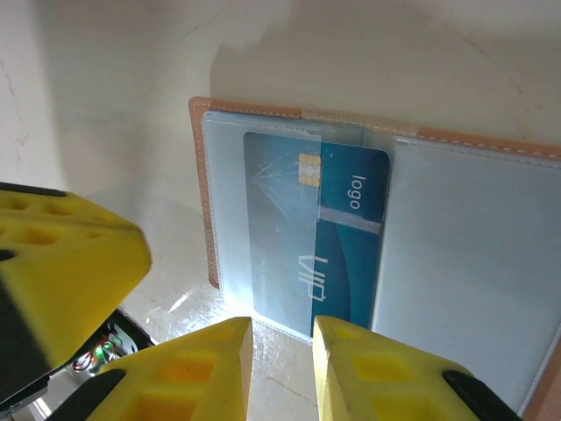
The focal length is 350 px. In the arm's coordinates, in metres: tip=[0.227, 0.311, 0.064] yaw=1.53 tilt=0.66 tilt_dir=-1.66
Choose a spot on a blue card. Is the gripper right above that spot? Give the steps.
Blue card: at (337, 241)
Spot straight below the gripper: (349, 270)
Gap right in the image: about -0.005 m
Gap up in the image: about 0.011 m
Image right, in the arm's axes = (cos(yaw), sin(yaw)) = (cos(1.53), sin(1.53)) = (0.041, 0.999)
Image up, in the arm's axes = (-sin(yaw), cos(yaw)) = (-0.999, 0.041)
Move = gap right * image right + gap up * image up = -0.005 * (0.041, 0.999) + 0.011 * (-0.999, 0.041) = (-0.011, -0.005) m
Target = tip + move = (0.227, 0.311) + (-0.011, -0.005) = (0.216, 0.306) m
Distance to move = sqrt((-0.011)^2 + (-0.005)^2) = 0.012 m
Lined up (within 0.02 m)? 0.012 < 0.02, so yes
